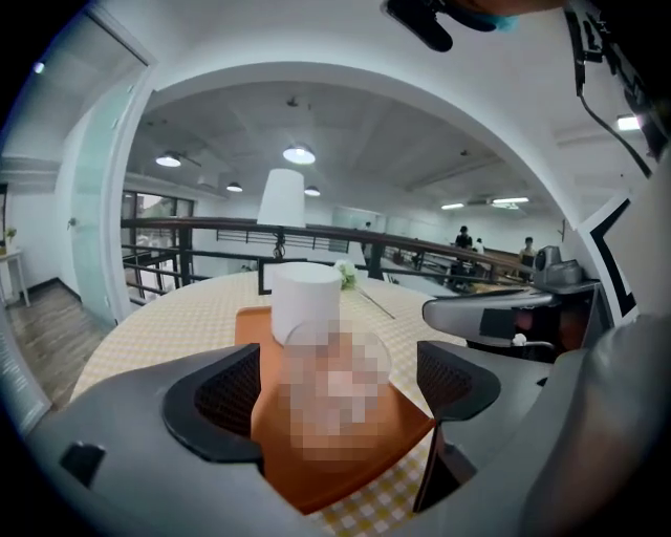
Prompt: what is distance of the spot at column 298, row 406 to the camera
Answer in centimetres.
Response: Approx. 10.4 centimetres

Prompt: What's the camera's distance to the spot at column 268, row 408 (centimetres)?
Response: Approx. 11.3 centimetres

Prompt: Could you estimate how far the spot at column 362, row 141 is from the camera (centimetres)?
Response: Approx. 310.8 centimetres

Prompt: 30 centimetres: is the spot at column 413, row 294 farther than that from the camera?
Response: Yes

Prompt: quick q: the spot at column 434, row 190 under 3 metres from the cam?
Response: No

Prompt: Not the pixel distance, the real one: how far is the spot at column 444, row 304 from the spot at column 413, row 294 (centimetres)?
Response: Approx. 59.3 centimetres

